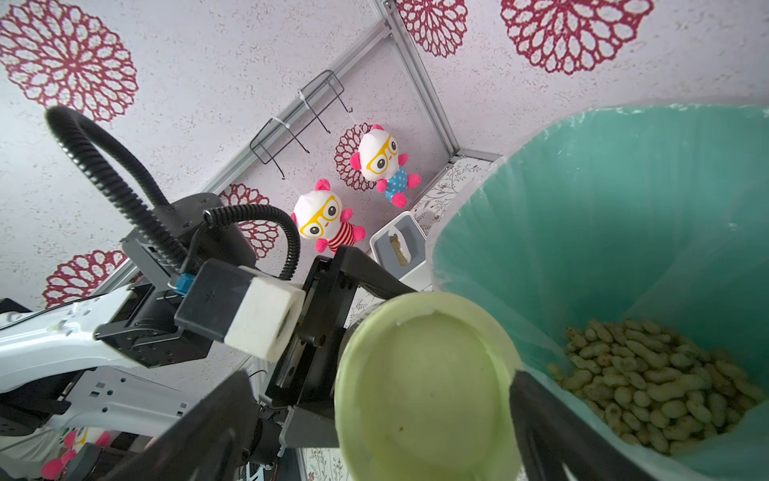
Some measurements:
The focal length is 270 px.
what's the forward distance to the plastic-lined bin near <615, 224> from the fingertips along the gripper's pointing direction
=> around 0.187m
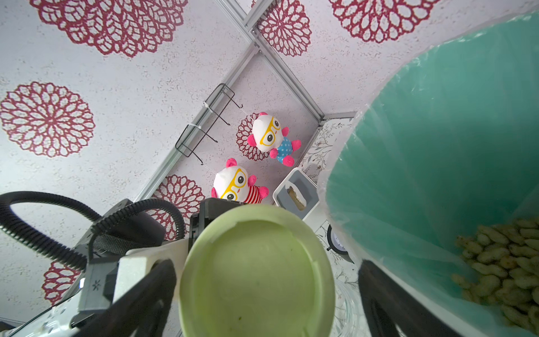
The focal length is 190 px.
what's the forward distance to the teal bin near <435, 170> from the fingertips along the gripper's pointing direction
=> around 0.150m
